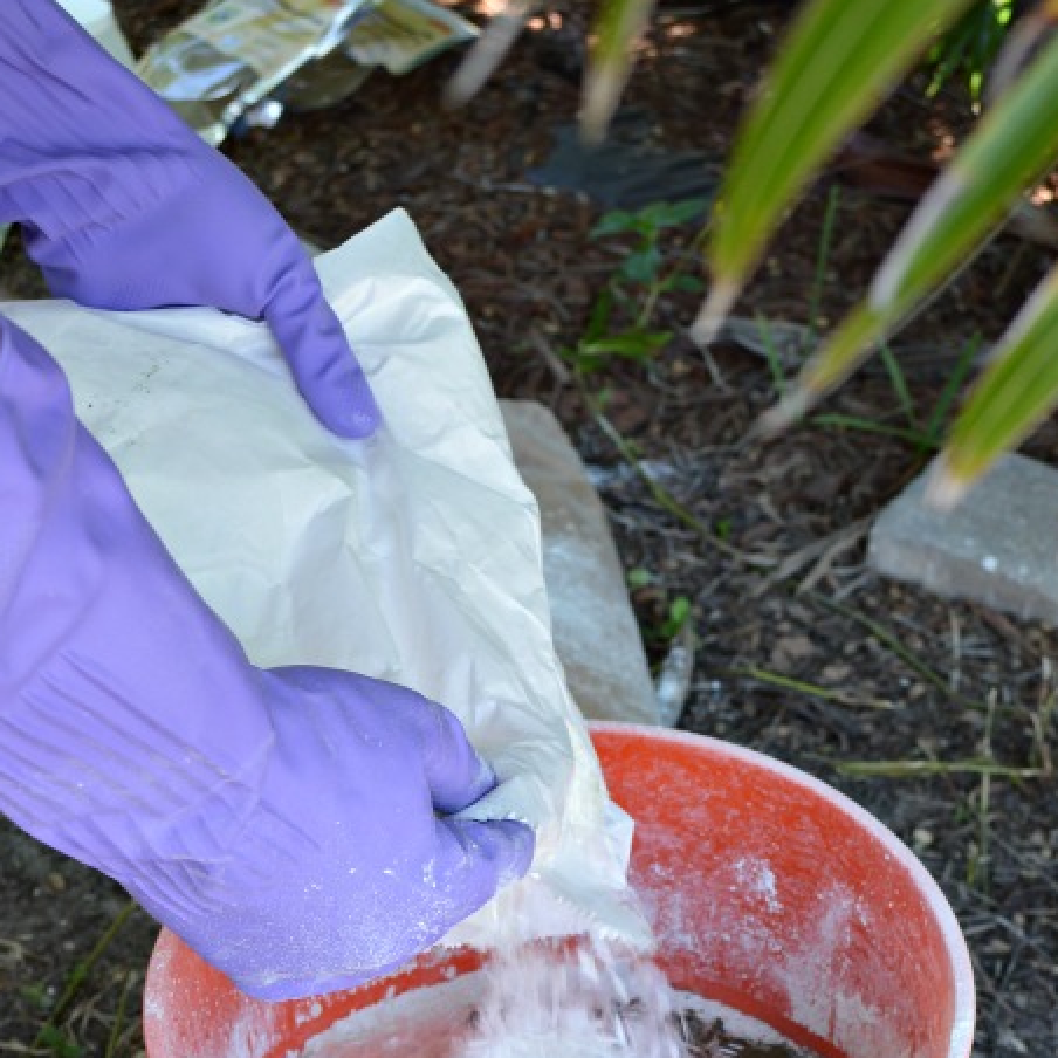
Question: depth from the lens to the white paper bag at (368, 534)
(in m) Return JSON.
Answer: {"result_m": 1.26}

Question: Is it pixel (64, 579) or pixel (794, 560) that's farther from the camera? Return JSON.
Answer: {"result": "pixel (794, 560)"}

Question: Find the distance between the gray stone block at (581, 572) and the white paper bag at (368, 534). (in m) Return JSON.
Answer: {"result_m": 0.47}

